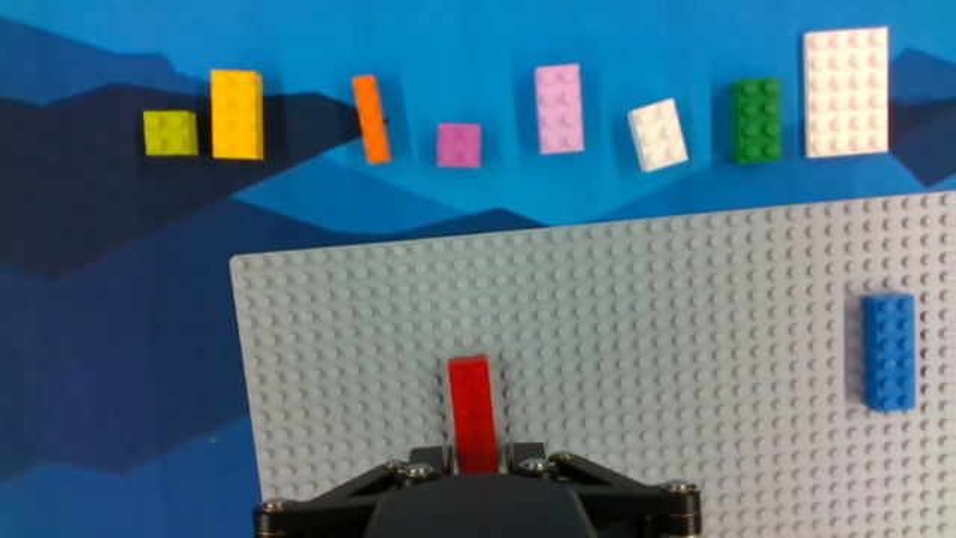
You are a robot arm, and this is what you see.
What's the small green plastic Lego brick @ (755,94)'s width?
1.8 centimeters.
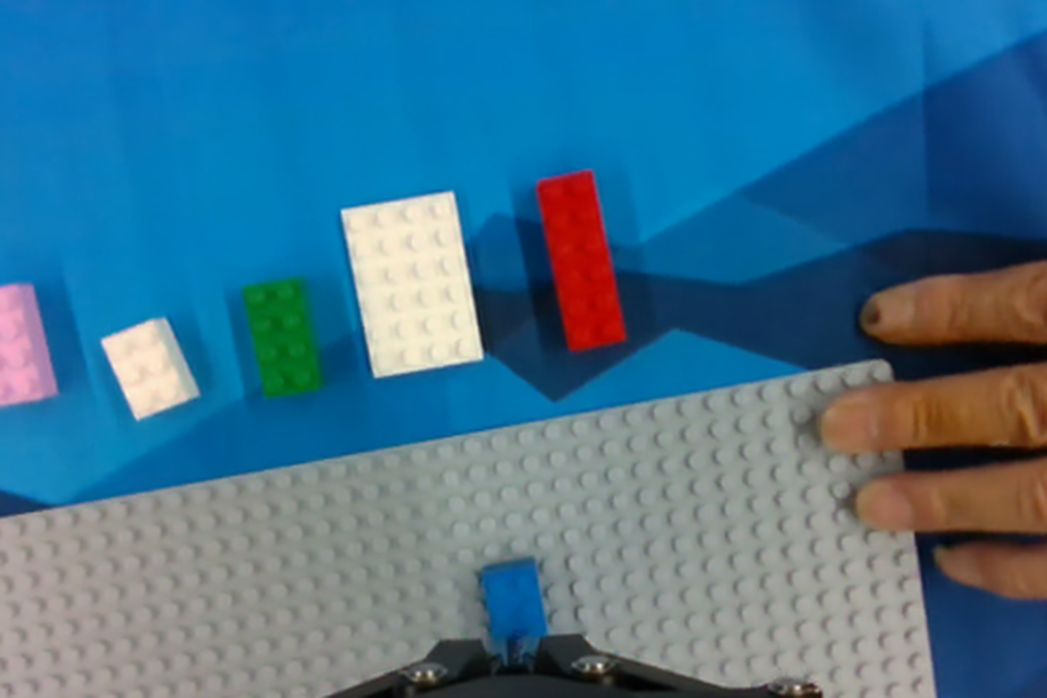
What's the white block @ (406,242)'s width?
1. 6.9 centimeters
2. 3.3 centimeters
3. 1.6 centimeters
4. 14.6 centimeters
2
